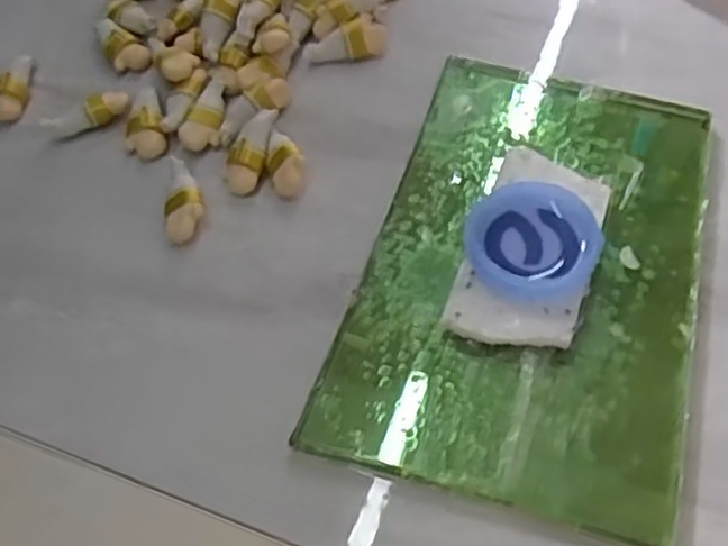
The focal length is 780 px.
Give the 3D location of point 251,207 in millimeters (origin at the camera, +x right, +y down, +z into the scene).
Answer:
(-26, -15, 180)

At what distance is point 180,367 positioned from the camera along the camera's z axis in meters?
0.160

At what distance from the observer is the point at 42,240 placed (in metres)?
0.178

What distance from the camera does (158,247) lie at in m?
0.175

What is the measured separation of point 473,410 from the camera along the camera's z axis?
0.146 meters

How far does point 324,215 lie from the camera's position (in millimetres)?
178

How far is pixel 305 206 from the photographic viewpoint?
17.9cm

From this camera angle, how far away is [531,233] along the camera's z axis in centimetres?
16.3

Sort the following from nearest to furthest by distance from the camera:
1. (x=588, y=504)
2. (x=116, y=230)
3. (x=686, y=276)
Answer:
(x=588, y=504) < (x=686, y=276) < (x=116, y=230)

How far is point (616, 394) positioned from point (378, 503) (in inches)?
1.91

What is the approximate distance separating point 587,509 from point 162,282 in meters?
0.098

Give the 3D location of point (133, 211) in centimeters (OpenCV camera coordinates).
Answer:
(-5.4, -1.4, 18.2)

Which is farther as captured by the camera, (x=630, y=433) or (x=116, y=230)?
(x=116, y=230)

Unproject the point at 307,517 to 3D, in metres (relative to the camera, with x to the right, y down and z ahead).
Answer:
(-0.010, 0.045, 0.142)

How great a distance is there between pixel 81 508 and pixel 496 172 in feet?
0.360

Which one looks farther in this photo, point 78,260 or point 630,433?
point 78,260

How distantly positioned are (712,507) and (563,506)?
0.027m

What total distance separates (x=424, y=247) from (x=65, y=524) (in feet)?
0.290

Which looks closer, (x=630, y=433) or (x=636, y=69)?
(x=630, y=433)

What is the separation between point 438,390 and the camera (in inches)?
5.86

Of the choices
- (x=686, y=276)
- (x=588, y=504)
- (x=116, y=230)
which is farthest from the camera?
(x=116, y=230)

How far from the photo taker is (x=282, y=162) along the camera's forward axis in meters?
0.180
